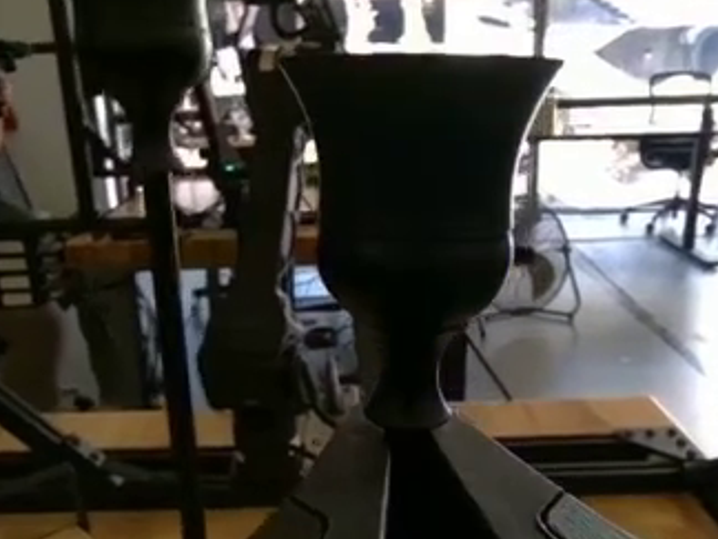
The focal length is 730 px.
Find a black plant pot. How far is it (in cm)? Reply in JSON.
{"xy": [422, 116], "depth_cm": 8.9}
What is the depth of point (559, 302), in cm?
361.1
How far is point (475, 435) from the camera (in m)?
0.095
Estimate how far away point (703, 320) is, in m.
3.326
